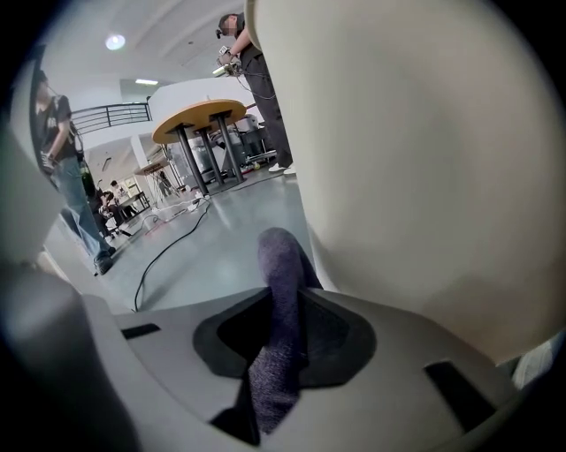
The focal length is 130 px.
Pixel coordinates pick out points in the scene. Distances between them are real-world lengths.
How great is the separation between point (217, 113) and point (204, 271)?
1353mm

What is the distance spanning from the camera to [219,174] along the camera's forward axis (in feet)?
5.09

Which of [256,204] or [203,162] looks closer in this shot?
[256,204]

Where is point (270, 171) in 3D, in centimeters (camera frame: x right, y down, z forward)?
(-15.4, -56.7, 144.1)

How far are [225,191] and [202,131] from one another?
2.854ft

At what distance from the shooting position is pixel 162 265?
0.38 meters

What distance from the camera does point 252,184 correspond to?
109.5cm

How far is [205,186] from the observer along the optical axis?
123.4cm

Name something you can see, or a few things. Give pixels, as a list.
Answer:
- cloth [274,372]

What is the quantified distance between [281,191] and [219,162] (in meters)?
1.62

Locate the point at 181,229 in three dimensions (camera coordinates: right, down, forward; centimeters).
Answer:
(-57.3, 4.0, 64.1)

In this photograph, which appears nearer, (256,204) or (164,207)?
(256,204)

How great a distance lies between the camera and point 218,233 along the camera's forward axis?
49.0 centimetres

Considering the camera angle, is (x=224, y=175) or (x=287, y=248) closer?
(x=287, y=248)

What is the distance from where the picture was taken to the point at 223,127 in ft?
3.56

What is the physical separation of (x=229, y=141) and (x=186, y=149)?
17.00 inches

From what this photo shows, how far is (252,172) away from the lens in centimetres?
177.3

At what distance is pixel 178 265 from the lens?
364 millimetres
